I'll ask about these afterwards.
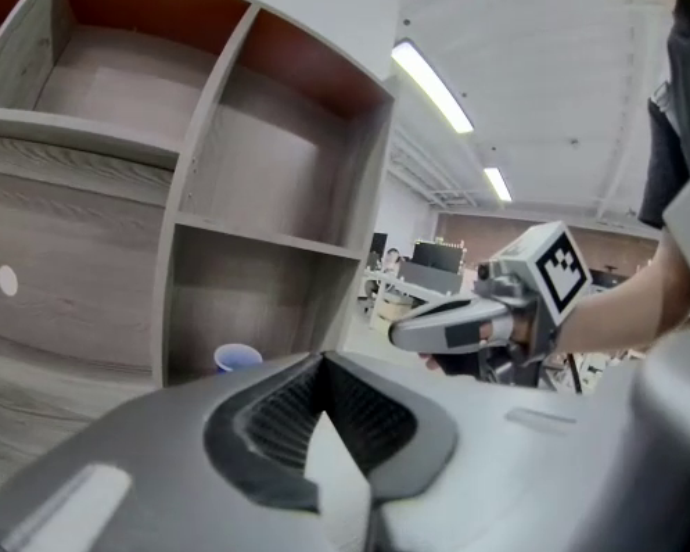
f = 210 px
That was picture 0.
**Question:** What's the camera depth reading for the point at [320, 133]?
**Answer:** ~344mm

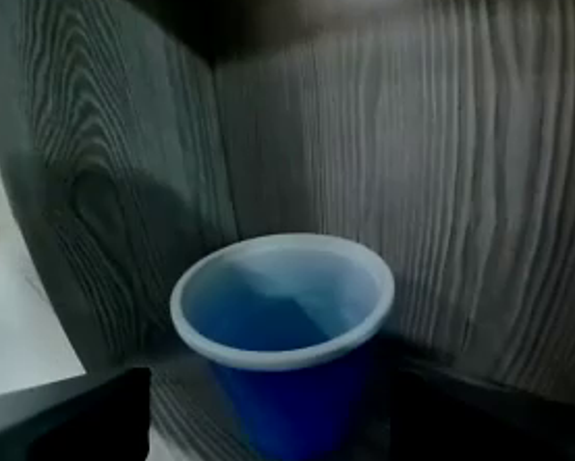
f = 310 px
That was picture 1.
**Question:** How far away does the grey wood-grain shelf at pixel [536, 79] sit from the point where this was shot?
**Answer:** ~88mm

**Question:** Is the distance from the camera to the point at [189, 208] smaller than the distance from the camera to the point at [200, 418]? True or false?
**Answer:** false

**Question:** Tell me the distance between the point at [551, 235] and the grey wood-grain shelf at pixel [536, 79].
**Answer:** ~58mm

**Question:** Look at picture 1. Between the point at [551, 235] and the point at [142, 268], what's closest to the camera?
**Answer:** the point at [551, 235]

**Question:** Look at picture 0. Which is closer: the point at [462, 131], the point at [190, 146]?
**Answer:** the point at [190, 146]

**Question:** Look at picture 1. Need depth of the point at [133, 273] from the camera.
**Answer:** ~171mm

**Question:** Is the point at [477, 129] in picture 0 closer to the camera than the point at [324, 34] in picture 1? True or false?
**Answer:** false

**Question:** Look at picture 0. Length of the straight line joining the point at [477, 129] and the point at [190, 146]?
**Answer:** ~3279mm

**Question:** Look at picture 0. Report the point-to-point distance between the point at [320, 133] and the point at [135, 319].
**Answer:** ~461mm

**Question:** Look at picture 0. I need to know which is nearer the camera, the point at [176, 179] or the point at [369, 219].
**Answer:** the point at [176, 179]

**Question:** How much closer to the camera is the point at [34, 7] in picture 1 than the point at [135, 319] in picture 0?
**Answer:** 128mm

